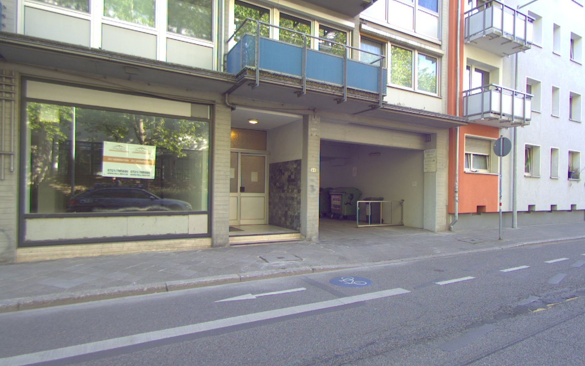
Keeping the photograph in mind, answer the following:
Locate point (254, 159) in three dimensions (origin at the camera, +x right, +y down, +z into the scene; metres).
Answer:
(-1.26, -0.73, 11.43)

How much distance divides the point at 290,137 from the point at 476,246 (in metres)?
6.04

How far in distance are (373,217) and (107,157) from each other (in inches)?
399

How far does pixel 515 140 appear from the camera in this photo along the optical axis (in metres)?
14.1

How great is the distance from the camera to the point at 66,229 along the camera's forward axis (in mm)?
6994

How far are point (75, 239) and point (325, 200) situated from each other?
11.2 meters

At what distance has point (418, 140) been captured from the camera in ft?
40.6

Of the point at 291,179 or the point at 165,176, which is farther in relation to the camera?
the point at 165,176

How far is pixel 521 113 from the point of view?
40.1ft

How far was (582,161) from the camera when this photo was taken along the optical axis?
16813mm

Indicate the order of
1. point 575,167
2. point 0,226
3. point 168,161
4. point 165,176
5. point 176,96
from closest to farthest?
point 0,226, point 176,96, point 168,161, point 165,176, point 575,167

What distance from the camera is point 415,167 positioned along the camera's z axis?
12.9 metres

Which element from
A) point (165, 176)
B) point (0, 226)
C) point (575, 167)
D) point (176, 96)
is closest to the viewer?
point (0, 226)

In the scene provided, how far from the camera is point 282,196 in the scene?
1178cm

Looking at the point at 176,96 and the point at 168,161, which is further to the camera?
the point at 168,161

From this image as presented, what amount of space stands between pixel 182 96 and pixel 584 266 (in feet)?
30.7

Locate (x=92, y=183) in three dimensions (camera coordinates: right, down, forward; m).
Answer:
(-10.93, 0.01, 19.26)

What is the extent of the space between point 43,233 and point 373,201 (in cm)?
1104

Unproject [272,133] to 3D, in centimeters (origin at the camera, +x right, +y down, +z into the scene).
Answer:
(-64, -156, 1131)

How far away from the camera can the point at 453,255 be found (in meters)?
8.19

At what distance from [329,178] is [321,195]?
1705mm

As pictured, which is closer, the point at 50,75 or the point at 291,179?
the point at 50,75

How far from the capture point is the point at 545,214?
1555 cm
